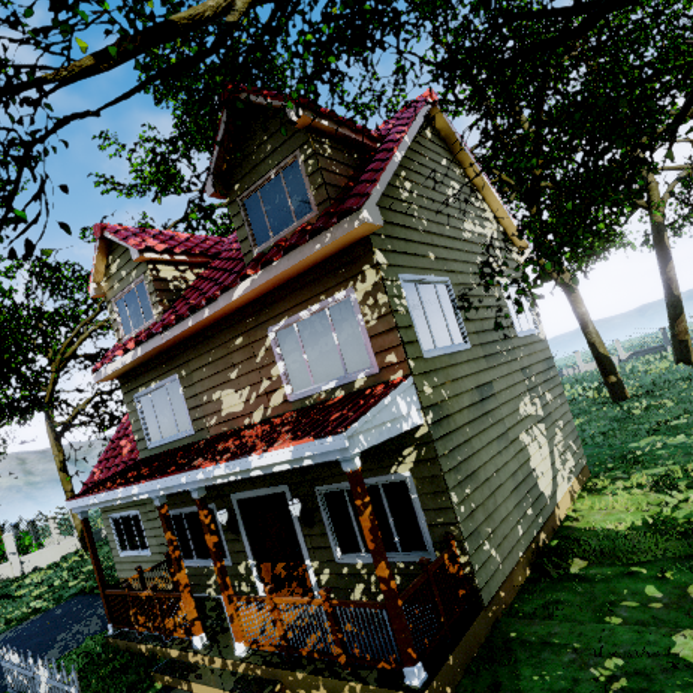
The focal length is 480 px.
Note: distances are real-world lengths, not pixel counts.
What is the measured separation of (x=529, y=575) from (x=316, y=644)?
13.5 feet

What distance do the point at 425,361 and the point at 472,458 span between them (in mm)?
1819

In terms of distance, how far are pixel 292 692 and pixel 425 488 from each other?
11.4 ft

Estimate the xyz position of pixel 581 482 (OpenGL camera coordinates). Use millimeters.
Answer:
(5930, -3509, -12487)

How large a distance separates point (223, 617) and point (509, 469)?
6253 millimetres

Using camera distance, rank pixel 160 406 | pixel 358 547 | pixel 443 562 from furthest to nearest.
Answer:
pixel 160 406, pixel 358 547, pixel 443 562

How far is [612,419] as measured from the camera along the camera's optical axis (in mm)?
19845

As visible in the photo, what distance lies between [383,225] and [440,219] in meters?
2.48

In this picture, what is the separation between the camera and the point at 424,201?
31.5ft

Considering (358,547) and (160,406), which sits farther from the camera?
(160,406)

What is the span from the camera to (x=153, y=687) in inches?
299

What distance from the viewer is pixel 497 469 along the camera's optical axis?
28.2 feet

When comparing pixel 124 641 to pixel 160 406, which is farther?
pixel 160 406

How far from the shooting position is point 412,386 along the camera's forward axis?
23.3 feet

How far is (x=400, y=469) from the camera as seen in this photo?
24.3 ft

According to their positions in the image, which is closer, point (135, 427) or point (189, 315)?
point (189, 315)

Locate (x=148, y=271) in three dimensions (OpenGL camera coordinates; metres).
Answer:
(-4.48, 1.67, -10.65)

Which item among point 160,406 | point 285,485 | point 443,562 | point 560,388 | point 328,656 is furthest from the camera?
point 560,388

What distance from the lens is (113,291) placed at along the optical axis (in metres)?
11.6

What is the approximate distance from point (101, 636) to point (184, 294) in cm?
837

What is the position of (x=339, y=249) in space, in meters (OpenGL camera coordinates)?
(-0.15, 1.49, -7.64)

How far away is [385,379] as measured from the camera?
7435 millimetres

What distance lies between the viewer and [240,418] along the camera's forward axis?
9.38 meters
